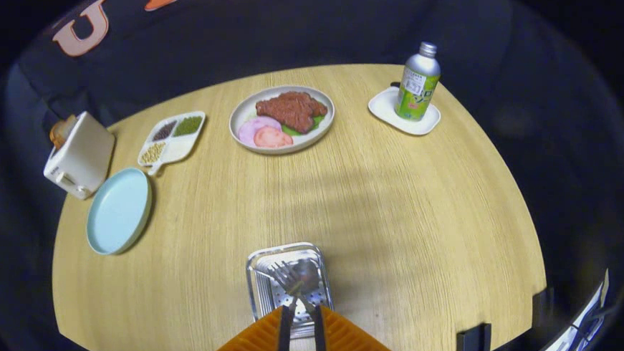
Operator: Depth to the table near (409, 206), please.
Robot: ~32.3 centimeters
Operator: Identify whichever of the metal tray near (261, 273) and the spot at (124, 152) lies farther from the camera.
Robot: The spot at (124, 152)
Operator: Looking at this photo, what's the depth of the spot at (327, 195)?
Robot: ~34.7 centimeters
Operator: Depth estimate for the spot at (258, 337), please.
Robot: ~8.7 centimeters
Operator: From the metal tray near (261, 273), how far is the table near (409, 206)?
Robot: ~23.6 centimeters
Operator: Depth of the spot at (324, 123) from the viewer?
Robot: ~42.7 centimeters
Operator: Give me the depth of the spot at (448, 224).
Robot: ~29.9 centimeters
